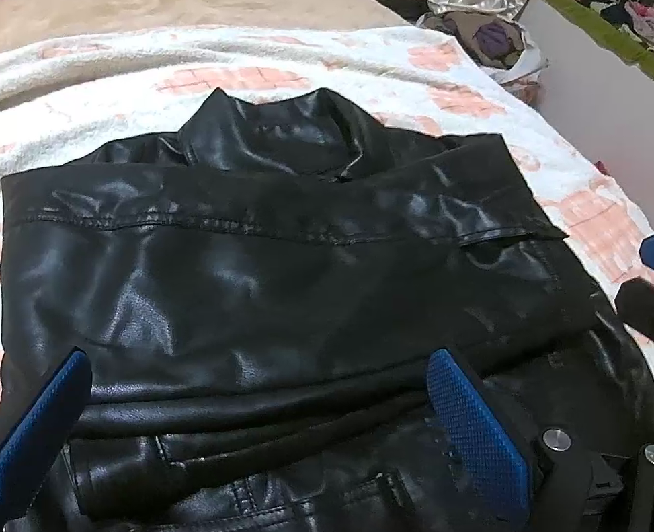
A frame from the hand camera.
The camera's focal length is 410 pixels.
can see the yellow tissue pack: No.
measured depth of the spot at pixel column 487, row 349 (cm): 23.7
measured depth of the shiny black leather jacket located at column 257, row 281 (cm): 21.9
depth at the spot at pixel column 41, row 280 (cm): 17.6
